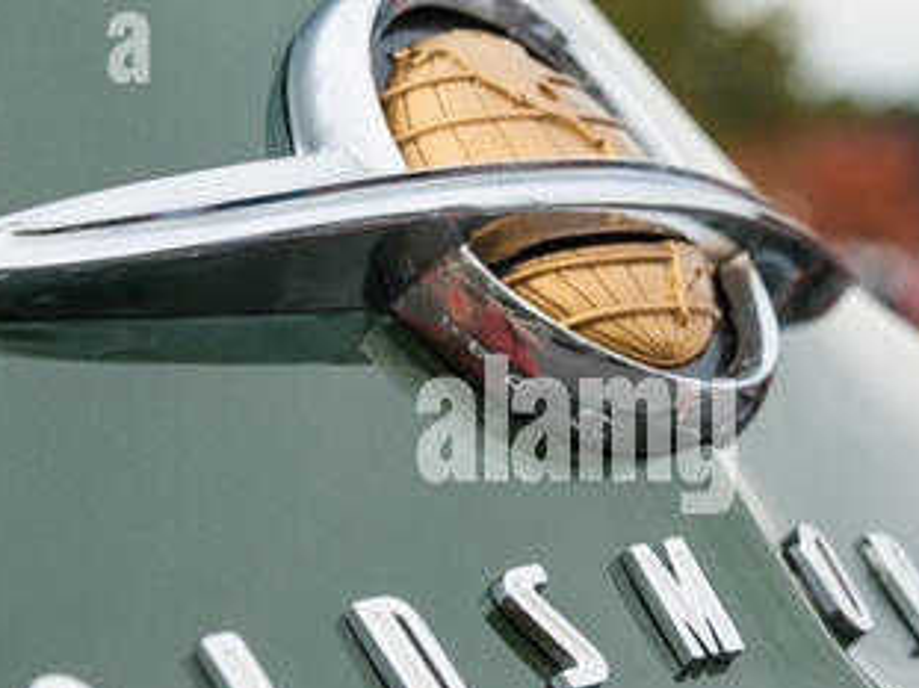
> How long is the letter m at its longest point?
1.7 inches
> What distance is the letter m from the camera at?
26.5 inches
